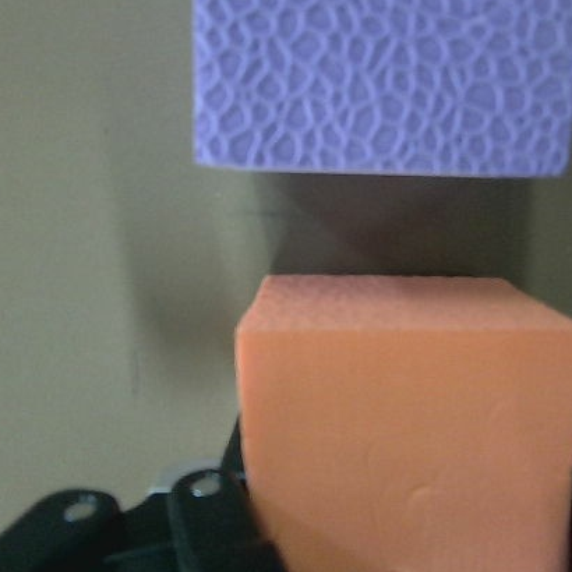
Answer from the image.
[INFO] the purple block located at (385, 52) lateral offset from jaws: Left 0.4 cm.
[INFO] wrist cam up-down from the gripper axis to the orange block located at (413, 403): Up 2.7 cm.
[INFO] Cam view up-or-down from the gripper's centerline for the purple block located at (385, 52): Up.
